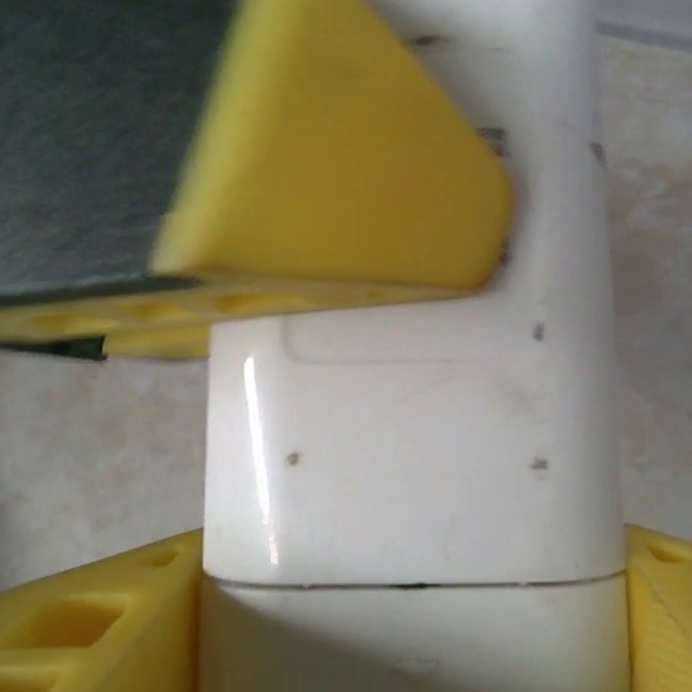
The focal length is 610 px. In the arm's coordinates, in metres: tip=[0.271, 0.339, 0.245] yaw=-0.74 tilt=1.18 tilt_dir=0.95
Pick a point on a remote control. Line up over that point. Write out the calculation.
Remote control: at (407, 460)
Going straight down, the gripper lands at: (411, 557)
Offset right in the picture ~ 0.008 m
Offset up in the picture ~ 0.002 m
Picture right, in the arm's axes = (cos(yaw), sin(yaw)) = (cos(-0.74), sin(-0.74)) = (0.738, -0.674)
Picture up, in the arm's axes = (-sin(yaw), cos(yaw)) = (0.674, 0.738)
Move = offset right * picture right + offset up * picture up = 0.008 * (0.738, -0.674) + 0.002 * (0.674, 0.738) = (0.007, -0.004) m
Target = tip + move = (0.271, 0.339) + (0.007, -0.004) = (0.278, 0.335) m
Length of the move = sqrt(0.007**2 + (-0.004)**2) = 0.008 m
Already lined up (within 0.02 m)? 0.008 < 0.02, so yes
